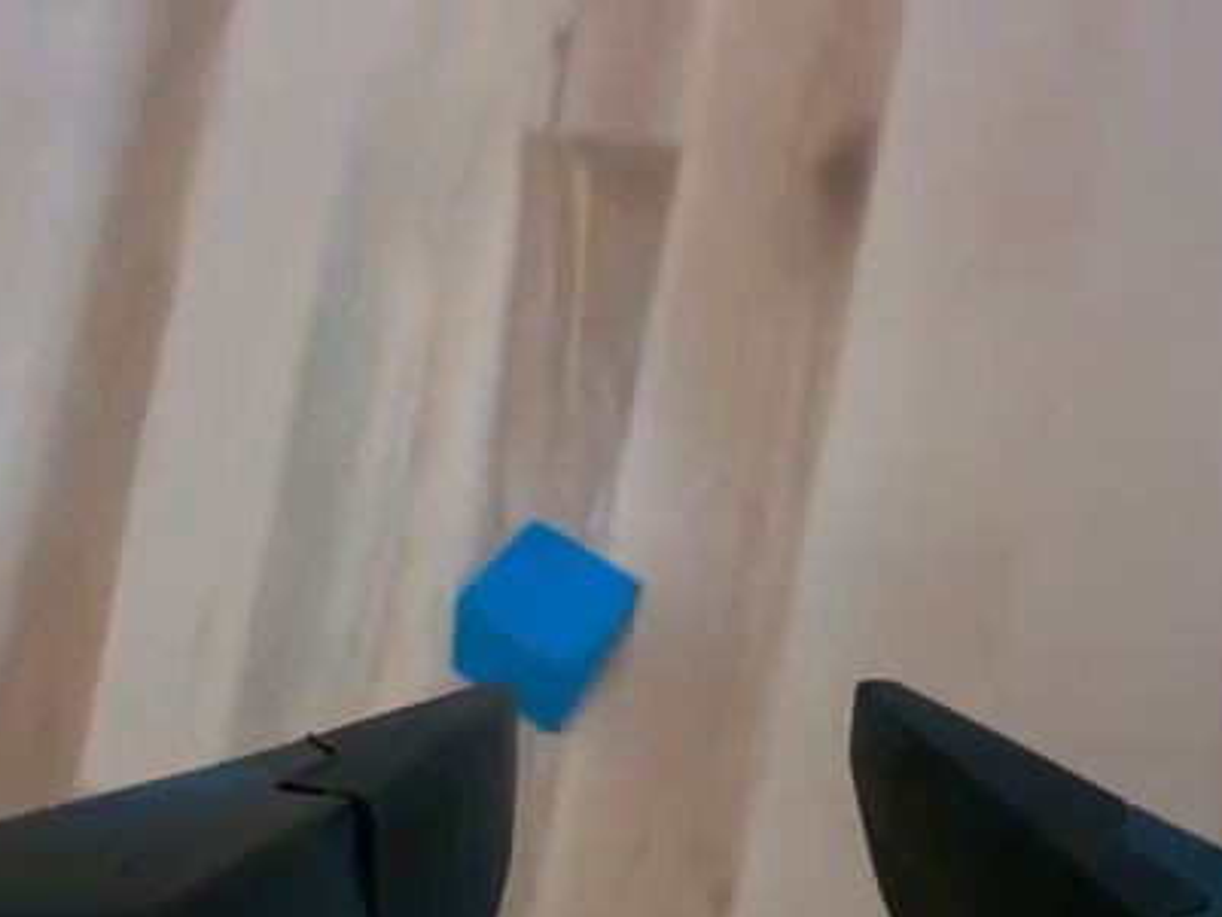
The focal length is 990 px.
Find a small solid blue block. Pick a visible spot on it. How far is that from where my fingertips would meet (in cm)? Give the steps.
Where the fingertips would meet: at (686, 731), depth ≈ 11.0 cm
Small solid blue block: at (547, 604), depth ≈ 21.6 cm
Ahead = object depth − fingertip depth = 21.6 − 11.0 = 10.6 cm
Right of the fingertips ≈ -2.1 cm
Down from the fingertips ≈ -0.9 cm
Straight-line distance = √(ahead² + right² + down²) = √(10.6² + (-2.1)² + (-0.9)²) = 10.8 cm
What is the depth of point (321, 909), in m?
0.062
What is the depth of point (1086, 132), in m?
0.204
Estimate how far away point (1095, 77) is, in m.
0.204
